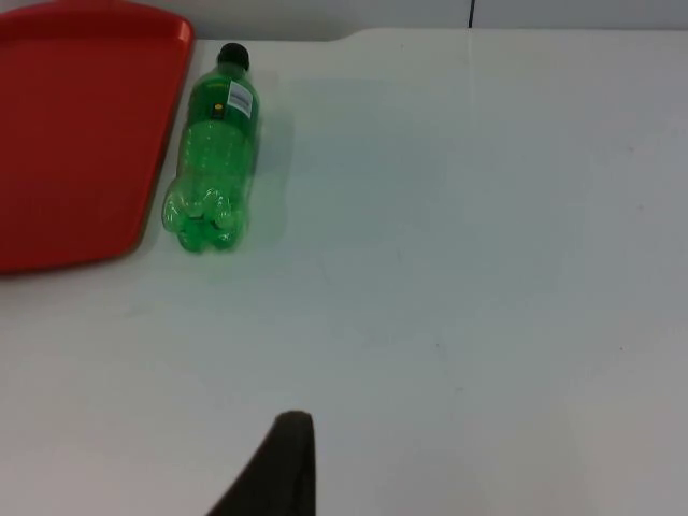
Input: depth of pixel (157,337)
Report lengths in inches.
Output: 18.2 in
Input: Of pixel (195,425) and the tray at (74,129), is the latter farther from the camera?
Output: Yes
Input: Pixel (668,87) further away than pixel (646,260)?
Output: Yes
